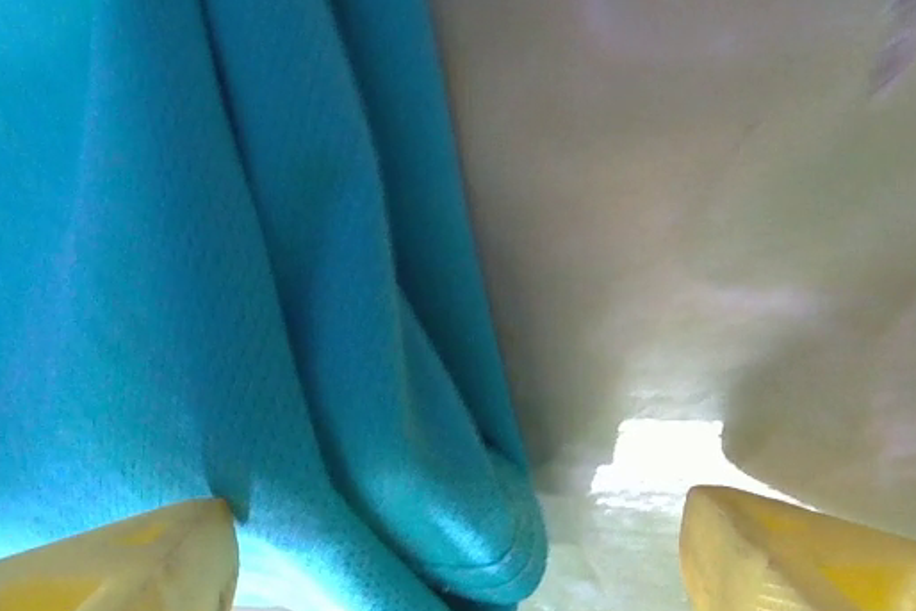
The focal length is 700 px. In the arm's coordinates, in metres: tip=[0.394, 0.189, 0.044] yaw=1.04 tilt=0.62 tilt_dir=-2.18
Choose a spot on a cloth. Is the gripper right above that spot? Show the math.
Cloth: at (177, 271)
Spot straight below the gripper: (469, 514)
Error right in the picture ≈ -0.038 m
Error up in the picture ≈ 0.032 m
Picture right, in the arm's axes = (cos(yaw), sin(yaw)) = (cos(1.04), sin(1.04)) = (0.506, 0.862)
Picture up, in the arm's axes = (-sin(yaw), cos(yaw)) = (-0.862, 0.506)
Move = error right × picture right + error up × picture up = -0.038 × (0.506, 0.862) + 0.032 × (-0.862, 0.506) = (-0.047, -0.017) m
Goal = tip + move = (0.394, 0.189) + (-0.047, -0.017) = (0.347, 0.172) m
Length of the move = √((-0.047)² + (-0.017)²) = 0.050 m
Lined up (within 0.02 m)? 0.050 ≥ 0.02, so no
